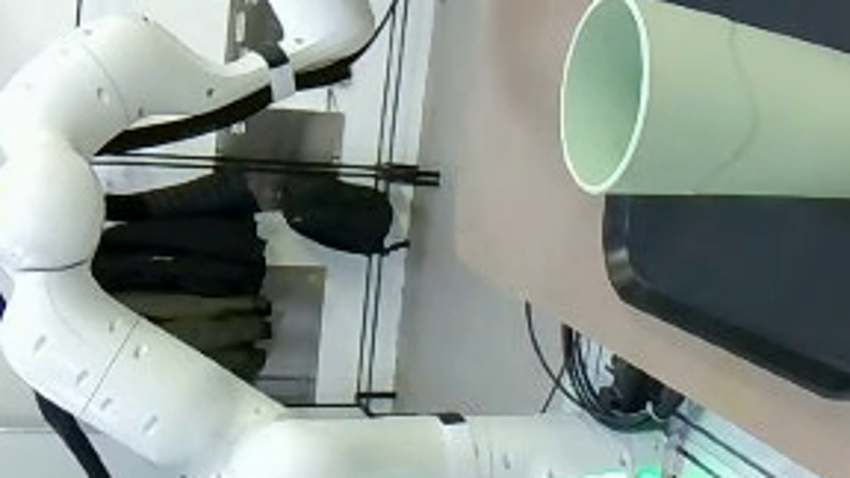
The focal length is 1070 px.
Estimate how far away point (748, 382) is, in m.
0.621
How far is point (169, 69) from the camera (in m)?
1.045
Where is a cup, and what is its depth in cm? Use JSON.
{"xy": [683, 104], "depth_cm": 41.5}
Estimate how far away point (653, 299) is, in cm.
71.8
